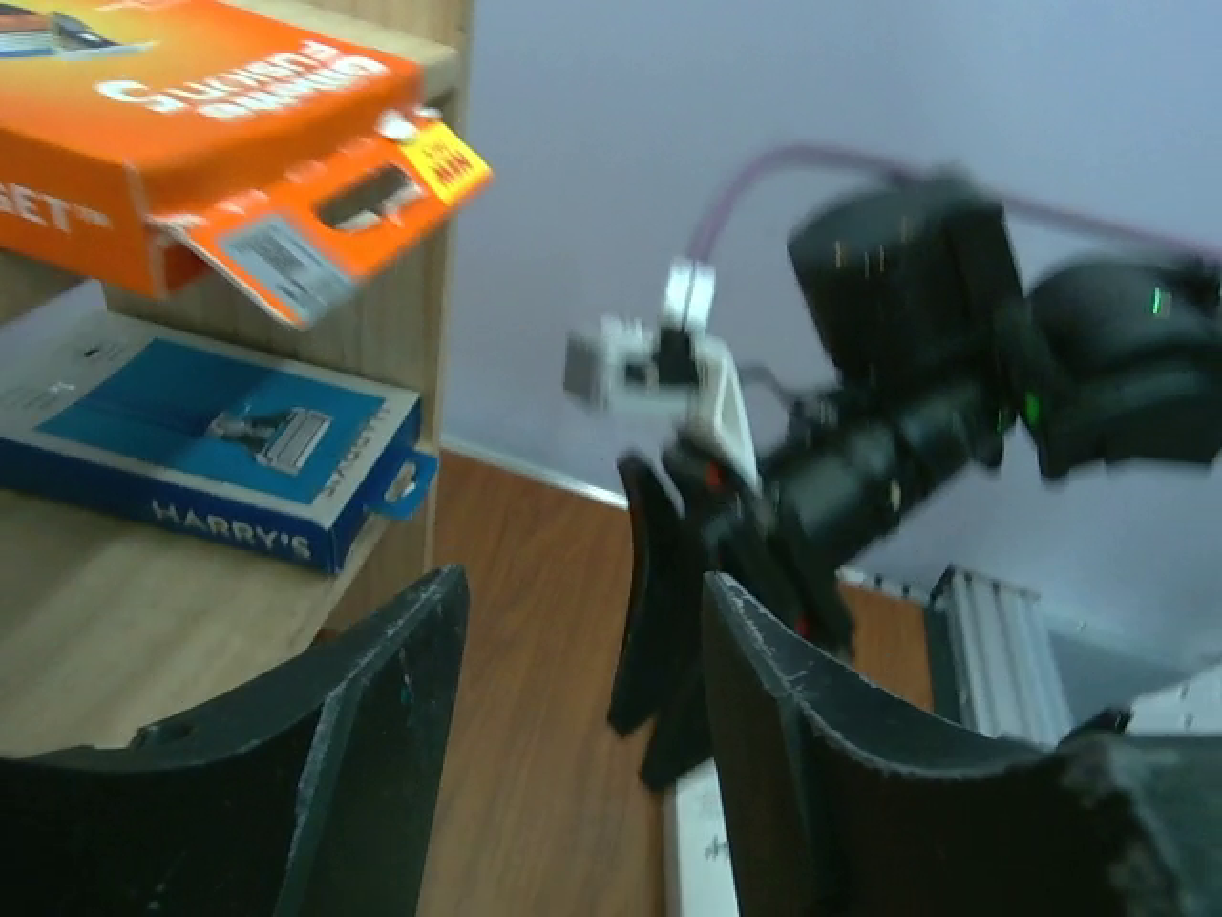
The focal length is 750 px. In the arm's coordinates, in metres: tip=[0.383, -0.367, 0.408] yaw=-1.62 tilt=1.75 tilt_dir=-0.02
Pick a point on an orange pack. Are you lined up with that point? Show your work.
Orange pack: at (184, 134)
Spot straight below the gripper: below the image
Error right in the image ≈ -0.082 m
Error up in the image ≈ 0.038 m
Image right, in the arm's axes = (cos(yaw), sin(yaw)) = (cos(-1.62), sin(-1.62)) = (-0.049, -0.999)
Image up, in the arm's axes = (-sin(yaw), cos(yaw)) = (0.999, -0.049)
Move = error right × image right + error up × image up = -0.082 × (-0.049, -0.999) + 0.038 × (0.999, -0.049) = (0.042, 0.080) m
Target = tip + move = (0.383, -0.367) + (0.042, 0.080) = (0.425, -0.287) m
Length of the move = √(0.042² + 0.080²) = 0.090 m
Lined up (within 0.02 m)? 0.090 ≥ 0.02, so no
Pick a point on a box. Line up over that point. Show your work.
Box: at (142, 421)
Spot straight below the gripper: below the image
Error right in the image ≈ -0.203 m
Error up in the image ≈ 0.193 m
Image right, in the arm's axes = (cos(yaw), sin(yaw)) = (cos(-1.62), sin(-1.62)) = (-0.049, -0.999)
Image up, in the arm's axes = (-sin(yaw), cos(yaw)) = (0.999, -0.049)
Move = error right × image right + error up × image up = -0.203 × (-0.049, -0.999) + 0.193 × (0.999, -0.049) = (0.203, 0.193) m
Target = tip + move = (0.383, -0.367) + (0.203, 0.193) = (0.586, -0.174) m
Length of the move = √(0.203² + 0.193²) = 0.280 m
Already lined up (within 0.02 m)? 0.280 ≥ 0.02, so no
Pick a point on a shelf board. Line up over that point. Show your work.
Shelf board: at (134, 621)
Spot straight below the gripper: below the image
Error right in the image ≈ -0.169 m
Error up in the image ≈ 0.104 m
Image right, in the arm's axes = (cos(yaw), sin(yaw)) = (cos(-1.62), sin(-1.62)) = (-0.049, -0.999)
Image up, in the arm's axes = (-sin(yaw), cos(yaw)) = (0.999, -0.049)
Move = error right × image right + error up × image up = -0.169 × (-0.049, -0.999) + 0.104 × (0.999, -0.049) = (0.112, 0.164) m
Target = tip + move = (0.383, -0.367) + (0.112, 0.164) = (0.495, -0.203) m
Length of the move = √(0.112² + 0.164²) = 0.199 m
Already lined up (within 0.02 m)? 0.199 ≥ 0.02, so no
